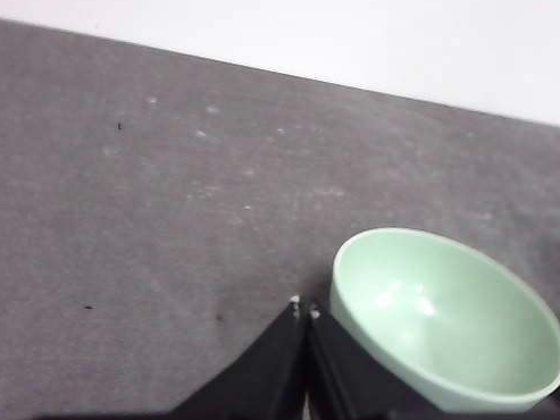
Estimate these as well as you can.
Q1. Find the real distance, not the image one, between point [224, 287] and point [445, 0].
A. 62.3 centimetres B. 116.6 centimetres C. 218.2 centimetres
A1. A.

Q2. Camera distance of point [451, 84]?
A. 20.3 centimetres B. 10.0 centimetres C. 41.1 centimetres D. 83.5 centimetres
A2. D.

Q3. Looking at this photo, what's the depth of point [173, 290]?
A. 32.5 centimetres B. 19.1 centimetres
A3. A.

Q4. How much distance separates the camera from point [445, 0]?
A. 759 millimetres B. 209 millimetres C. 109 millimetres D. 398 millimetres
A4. A.

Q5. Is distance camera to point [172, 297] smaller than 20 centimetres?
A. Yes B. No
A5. B.

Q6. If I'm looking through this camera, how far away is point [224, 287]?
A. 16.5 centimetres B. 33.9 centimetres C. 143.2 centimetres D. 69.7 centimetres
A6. B.

